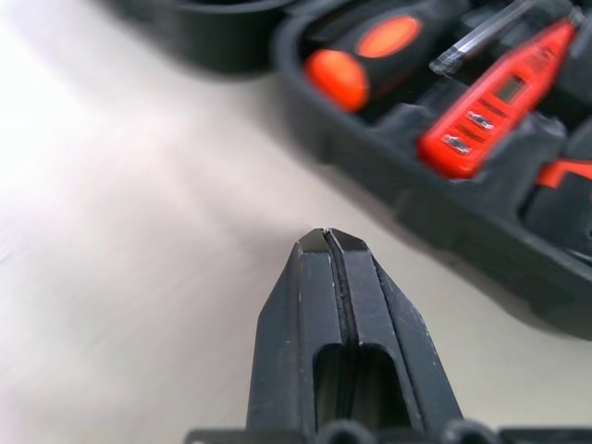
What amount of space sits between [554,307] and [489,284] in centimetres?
1.7

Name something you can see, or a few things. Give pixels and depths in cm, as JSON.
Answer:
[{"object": "slim orange tester", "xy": [499, 97], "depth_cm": 11.5}]

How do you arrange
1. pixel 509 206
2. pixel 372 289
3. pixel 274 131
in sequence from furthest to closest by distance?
pixel 274 131 > pixel 509 206 > pixel 372 289

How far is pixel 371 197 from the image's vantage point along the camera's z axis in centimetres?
12.1

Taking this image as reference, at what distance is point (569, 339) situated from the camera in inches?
4.15

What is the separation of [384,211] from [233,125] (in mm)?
60

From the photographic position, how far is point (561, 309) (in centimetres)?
9.6

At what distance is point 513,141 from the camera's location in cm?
10.8

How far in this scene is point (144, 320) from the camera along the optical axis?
0.099m

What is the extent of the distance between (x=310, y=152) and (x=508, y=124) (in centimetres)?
6.2

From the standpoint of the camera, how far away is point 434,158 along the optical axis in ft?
0.337

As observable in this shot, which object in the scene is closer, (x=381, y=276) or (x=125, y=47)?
(x=381, y=276)

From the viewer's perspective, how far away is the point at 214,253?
109mm

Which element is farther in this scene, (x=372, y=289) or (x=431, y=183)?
(x=431, y=183)

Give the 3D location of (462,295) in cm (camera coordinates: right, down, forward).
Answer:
(5.0, 2.2, 11.0)

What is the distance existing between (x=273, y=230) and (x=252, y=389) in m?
0.061

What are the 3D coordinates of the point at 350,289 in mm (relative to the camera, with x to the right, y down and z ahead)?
(10, 12, 68)

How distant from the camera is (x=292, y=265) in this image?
7.9cm
